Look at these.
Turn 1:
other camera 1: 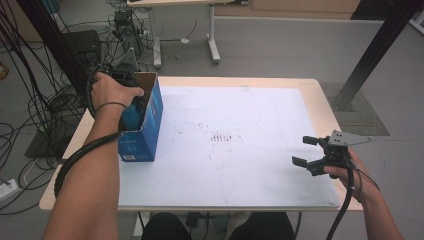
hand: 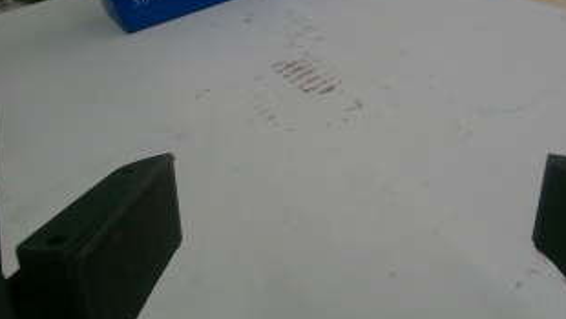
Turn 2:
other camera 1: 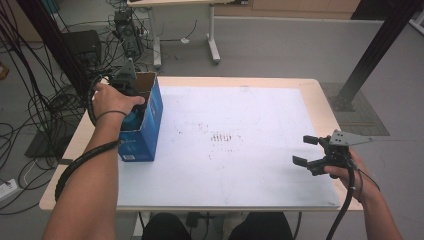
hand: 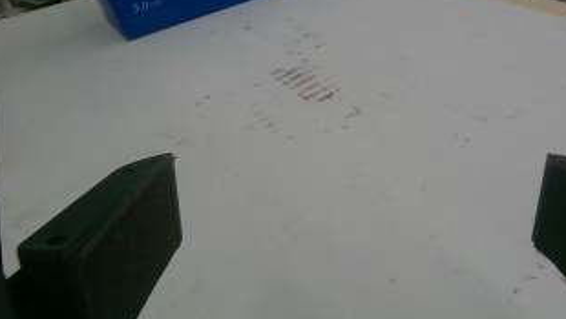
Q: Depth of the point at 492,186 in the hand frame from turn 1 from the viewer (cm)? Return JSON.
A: {"estimate_cm": 25.7}
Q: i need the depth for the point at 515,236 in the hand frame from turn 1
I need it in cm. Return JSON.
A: {"estimate_cm": 22.8}
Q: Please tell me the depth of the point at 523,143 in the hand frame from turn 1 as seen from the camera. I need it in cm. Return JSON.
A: {"estimate_cm": 28.0}
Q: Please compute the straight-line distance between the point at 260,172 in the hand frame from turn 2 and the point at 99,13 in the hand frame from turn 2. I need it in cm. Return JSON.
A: {"estimate_cm": 50.9}
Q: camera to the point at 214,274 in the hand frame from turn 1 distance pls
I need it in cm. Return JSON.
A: {"estimate_cm": 25.0}
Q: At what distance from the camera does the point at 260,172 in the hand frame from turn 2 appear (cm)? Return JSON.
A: {"estimate_cm": 31.5}
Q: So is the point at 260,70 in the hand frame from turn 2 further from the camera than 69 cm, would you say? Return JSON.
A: {"estimate": false}
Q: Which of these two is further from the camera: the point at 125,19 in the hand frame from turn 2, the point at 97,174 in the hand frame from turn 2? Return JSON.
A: {"estimate": "point at 125,19 in the hand frame from turn 2"}
